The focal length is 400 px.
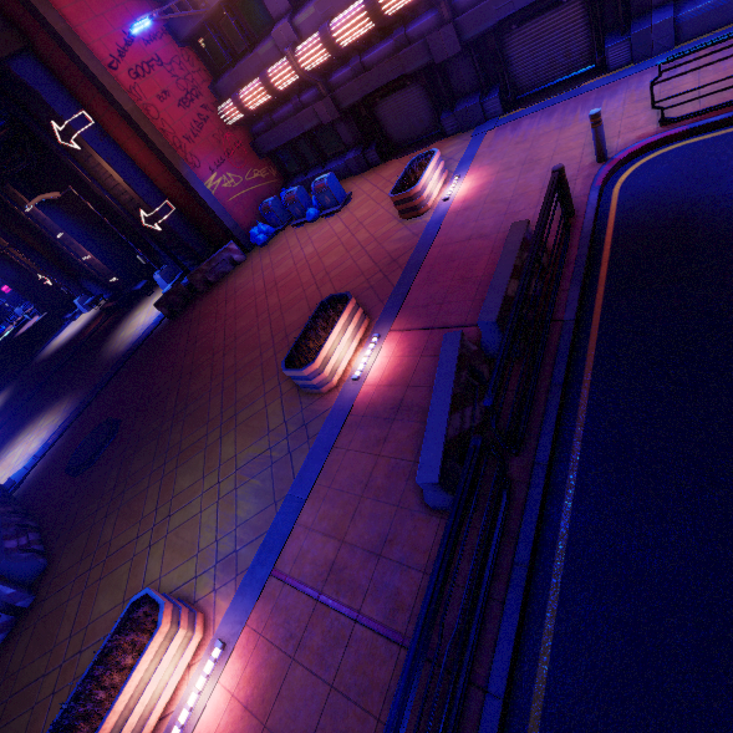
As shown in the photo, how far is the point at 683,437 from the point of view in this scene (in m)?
4.62

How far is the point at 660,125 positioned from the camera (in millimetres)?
8109

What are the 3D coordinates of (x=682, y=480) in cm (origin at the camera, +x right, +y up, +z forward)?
(349, -126, 438)

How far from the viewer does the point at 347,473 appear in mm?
6695

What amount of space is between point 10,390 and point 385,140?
27022 mm

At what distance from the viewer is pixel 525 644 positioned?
423cm

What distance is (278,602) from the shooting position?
5863 mm

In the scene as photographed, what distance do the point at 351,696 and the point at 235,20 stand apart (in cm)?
1938

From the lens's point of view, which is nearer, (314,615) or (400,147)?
(314,615)

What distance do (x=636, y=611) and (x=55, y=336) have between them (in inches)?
1401

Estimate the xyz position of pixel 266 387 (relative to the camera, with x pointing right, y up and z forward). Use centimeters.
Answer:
(-241, -50, 972)

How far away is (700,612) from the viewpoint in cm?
370

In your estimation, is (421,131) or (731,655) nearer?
(731,655)

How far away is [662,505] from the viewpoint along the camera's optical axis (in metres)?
4.34

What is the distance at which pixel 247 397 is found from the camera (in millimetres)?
9910

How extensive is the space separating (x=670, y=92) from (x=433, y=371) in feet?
28.1

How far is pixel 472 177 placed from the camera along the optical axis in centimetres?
1110

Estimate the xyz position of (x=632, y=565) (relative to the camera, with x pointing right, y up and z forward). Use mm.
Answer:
(2777, -2069, 4160)

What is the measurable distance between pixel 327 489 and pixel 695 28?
1381cm

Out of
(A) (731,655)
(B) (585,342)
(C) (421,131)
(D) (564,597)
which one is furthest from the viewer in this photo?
(C) (421,131)

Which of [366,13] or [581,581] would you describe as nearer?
[581,581]

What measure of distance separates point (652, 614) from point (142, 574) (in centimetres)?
823

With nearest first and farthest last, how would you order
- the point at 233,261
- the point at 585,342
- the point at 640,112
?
the point at 585,342, the point at 640,112, the point at 233,261
